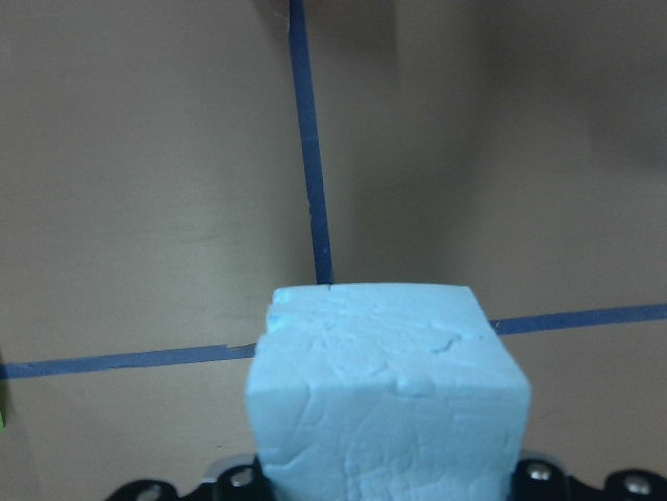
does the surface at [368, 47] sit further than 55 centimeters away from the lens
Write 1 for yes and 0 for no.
0
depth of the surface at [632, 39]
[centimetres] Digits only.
25.4
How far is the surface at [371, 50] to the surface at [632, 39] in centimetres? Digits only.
13.8
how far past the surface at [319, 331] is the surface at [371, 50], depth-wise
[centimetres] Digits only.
13.2
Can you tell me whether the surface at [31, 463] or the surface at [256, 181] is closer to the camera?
surface at [256, 181]
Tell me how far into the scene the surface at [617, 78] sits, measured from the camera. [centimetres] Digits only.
25.9
